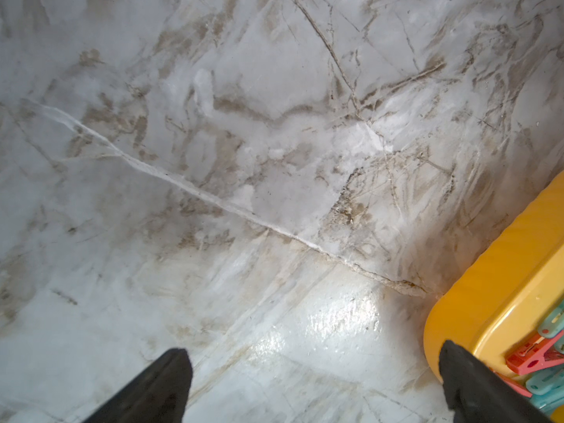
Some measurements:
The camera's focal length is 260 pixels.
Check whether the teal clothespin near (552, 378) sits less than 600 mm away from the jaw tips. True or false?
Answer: True
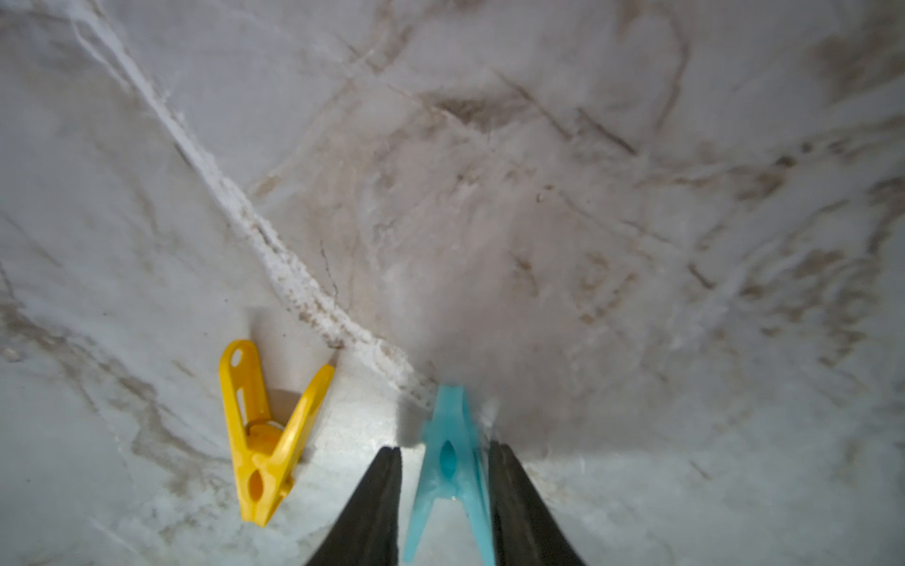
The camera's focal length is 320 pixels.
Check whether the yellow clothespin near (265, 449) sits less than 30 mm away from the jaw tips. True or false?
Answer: False
